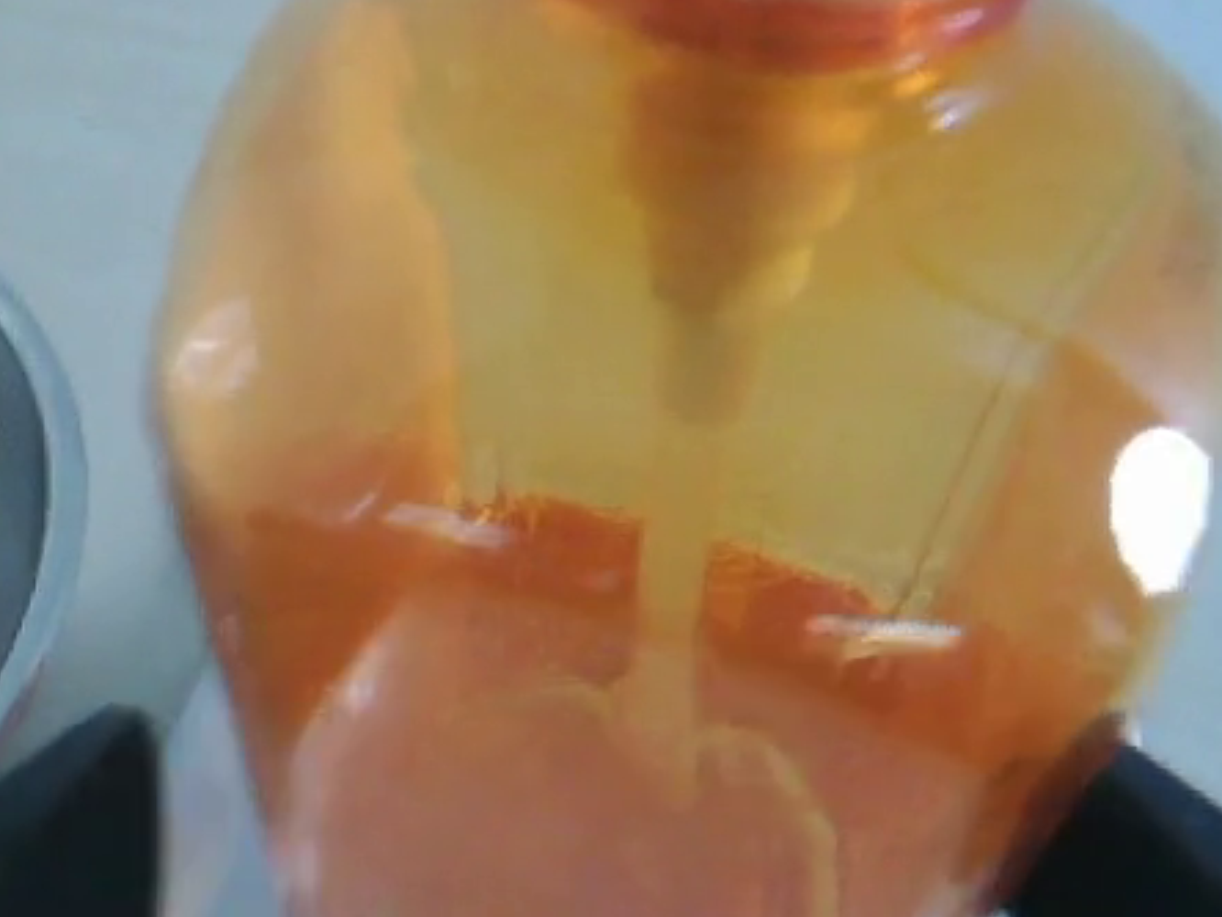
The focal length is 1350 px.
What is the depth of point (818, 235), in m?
0.425
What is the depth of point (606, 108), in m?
0.465
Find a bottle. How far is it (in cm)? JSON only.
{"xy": [697, 359], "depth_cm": 38.5}
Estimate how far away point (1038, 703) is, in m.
0.309
